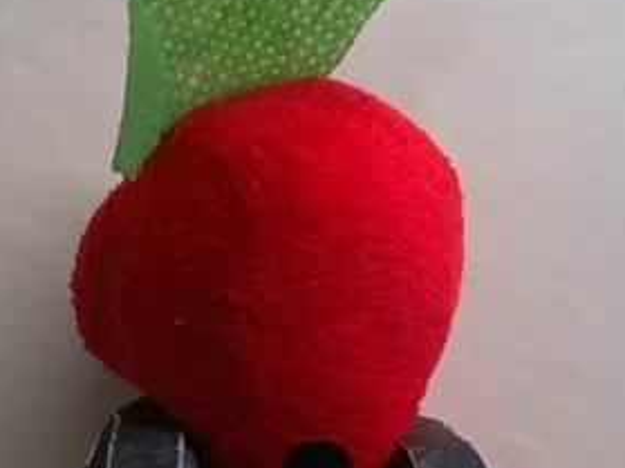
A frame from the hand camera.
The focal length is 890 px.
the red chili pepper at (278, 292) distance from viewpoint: 74 mm.
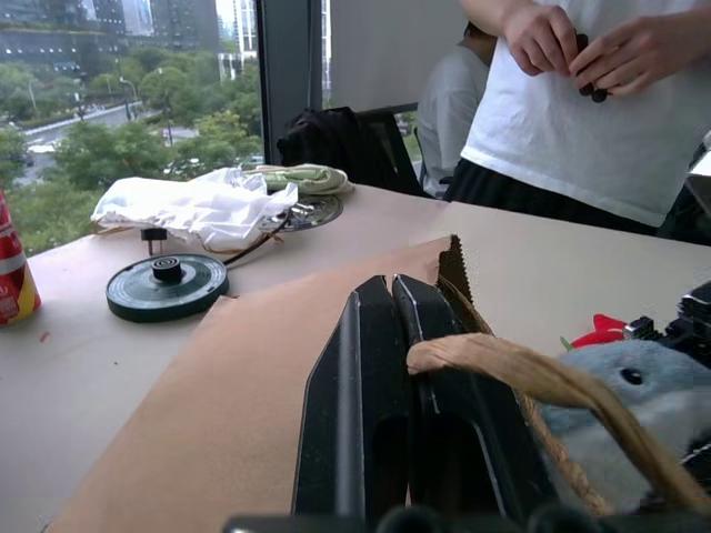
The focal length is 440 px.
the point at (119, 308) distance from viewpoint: 389 mm.
